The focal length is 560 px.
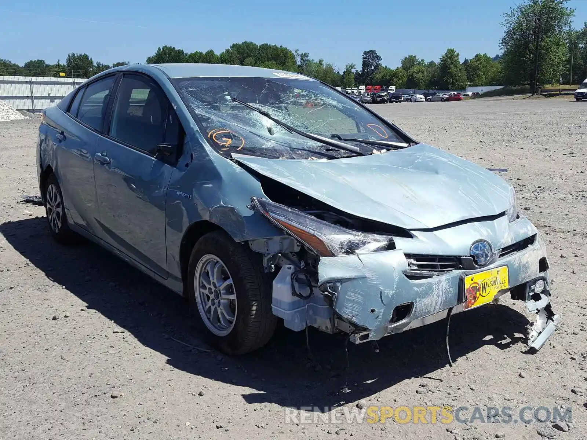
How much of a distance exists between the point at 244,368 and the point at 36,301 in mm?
2068

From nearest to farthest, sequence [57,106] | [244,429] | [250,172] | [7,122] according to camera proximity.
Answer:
[244,429] → [250,172] → [57,106] → [7,122]

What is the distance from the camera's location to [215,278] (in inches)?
135

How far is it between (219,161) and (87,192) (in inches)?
72.9

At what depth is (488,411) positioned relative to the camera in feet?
9.60

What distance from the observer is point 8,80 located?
2756cm

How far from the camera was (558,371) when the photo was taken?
3.31 meters

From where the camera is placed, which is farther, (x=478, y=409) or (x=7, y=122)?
(x=7, y=122)

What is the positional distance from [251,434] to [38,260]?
3553mm

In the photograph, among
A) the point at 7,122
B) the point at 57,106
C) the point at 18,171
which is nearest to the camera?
the point at 57,106

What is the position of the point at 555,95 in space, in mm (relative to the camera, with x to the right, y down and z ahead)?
(26915, -12827, 57156)

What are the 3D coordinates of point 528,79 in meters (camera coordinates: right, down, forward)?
(30.65, -18.28, 72.50)

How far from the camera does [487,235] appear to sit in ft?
10.5

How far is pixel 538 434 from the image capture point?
9.00 feet

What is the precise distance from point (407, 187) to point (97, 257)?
3.40 m

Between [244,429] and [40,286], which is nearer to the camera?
[244,429]

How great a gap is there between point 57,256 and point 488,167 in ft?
24.0

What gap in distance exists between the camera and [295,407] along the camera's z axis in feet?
9.75

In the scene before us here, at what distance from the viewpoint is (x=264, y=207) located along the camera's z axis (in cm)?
304

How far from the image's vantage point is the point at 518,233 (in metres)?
3.43

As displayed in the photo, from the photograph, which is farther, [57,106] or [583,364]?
[57,106]

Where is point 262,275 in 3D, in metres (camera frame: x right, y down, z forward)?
(-0.18, 0.32, 3.17)

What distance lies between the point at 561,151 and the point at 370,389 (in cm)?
1016
